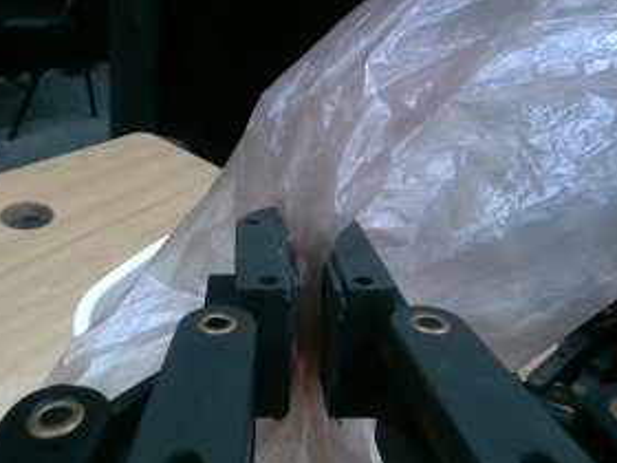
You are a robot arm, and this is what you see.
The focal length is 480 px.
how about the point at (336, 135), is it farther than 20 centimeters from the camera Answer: No.
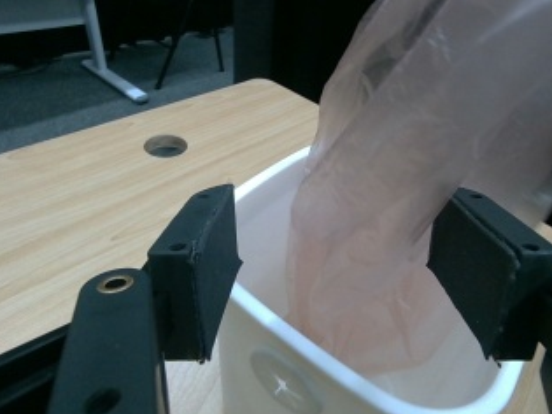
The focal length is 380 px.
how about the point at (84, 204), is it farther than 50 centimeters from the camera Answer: No.
